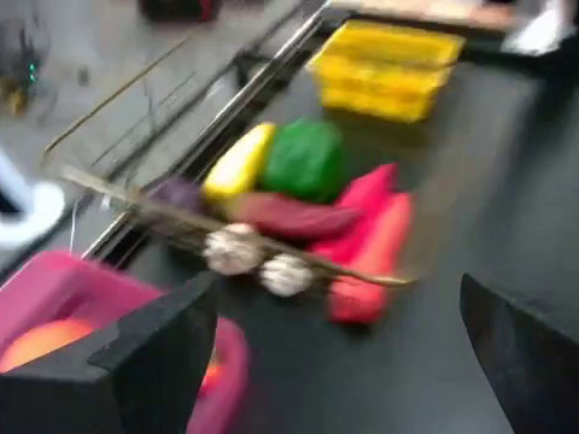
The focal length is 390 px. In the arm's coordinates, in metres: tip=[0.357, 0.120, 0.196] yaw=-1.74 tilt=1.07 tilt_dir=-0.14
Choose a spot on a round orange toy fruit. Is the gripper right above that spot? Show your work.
Round orange toy fruit: pixel (57, 333)
Spot straight below the gripper: below the image
Gap right in the image ≈ -0.181 m
Gap up in the image ≈ 0.053 m
Image right, in the arm's axes = (cos(yaw), sin(yaw)) = (cos(-1.74), sin(-1.74)) = (-0.168, -0.986)
Image up, in the arm's axes = (-sin(yaw), cos(yaw)) = (0.986, -0.168)
Move = gap right × image right + gap up × image up = -0.181 × (-0.168, -0.986) + 0.053 × (0.986, -0.168) = (0.083, 0.170) m
New position = tip + move = (0.357, 0.120) + (0.083, 0.170) = (0.440, 0.290) m
Length of the move = √(0.083² + 0.170²) = 0.189 m
Lined up (within 0.02 m)? 0.189 ≥ 0.02, so no
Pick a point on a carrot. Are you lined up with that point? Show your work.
Carrot: pixel (357, 297)
Spot straight below the gripper: below the image
Gap right in the image ≈ 0.019 m
Gap up in the image ≈ 0.091 m
Image right, in the arm's axes = (cos(yaw), sin(yaw)) = (cos(-1.74), sin(-1.74)) = (-0.168, -0.986)
Image up, in the arm's axes = (-sin(yaw), cos(yaw)) = (0.986, -0.168)
Move = gap right × image right + gap up × image up = 0.019 × (-0.168, -0.986) + 0.091 × (0.986, -0.168) = (0.087, -0.034) m
New position = tip + move = (0.357, 0.120) + (0.087, -0.034) = (0.444, 0.086) m
Length of the move = √(0.087² + (-0.034)²) = 0.093 m
Lined up (within 0.02 m)? 0.093 ≥ 0.02, so no
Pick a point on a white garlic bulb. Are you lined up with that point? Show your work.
White garlic bulb: pixel (232, 252)
Spot straight below the gripper: below the image
Gap right in the image ≈ -0.080 m
Gap up in the image ≈ 0.135 m
Image right, in the arm's axes = (cos(yaw), sin(yaw)) = (cos(-1.74), sin(-1.74)) = (-0.168, -0.986)
Image up, in the arm's axes = (-sin(yaw), cos(yaw)) = (0.986, -0.168)
Move = gap right × image right + gap up × image up = -0.080 × (-0.168, -0.986) + 0.135 × (0.986, -0.168) = (0.147, 0.056) m
New position = tip + move = (0.357, 0.120) + (0.147, 0.056) = (0.504, 0.176) m
Length of the move = √(0.147² + 0.056²) = 0.157 m
Lined up (within 0.02 m)? 0.157 ≥ 0.02, so no
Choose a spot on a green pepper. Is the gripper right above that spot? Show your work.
Green pepper: pixel (304, 166)
Spot straight below the gripper: below the image
Gap right in the image ≈ -0.018 m
Gap up in the image ≈ 0.201 m
Image right, in the arm's axes = (cos(yaw), sin(yaw)) = (cos(-1.74), sin(-1.74)) = (-0.168, -0.986)
Image up, in the arm's axes = (-sin(yaw), cos(yaw)) = (0.986, -0.168)
Move = gap right × image right + gap up × image up = -0.018 × (-0.168, -0.986) + 0.201 × (0.986, -0.168) = (0.201, -0.016) m
New position = tip + move = (0.357, 0.120) + (0.201, -0.016) = (0.558, 0.104) m
Length of the move = √(0.201² + (-0.016)²) = 0.202 m
Lined up (within 0.02 m)? 0.202 ≥ 0.02, so no
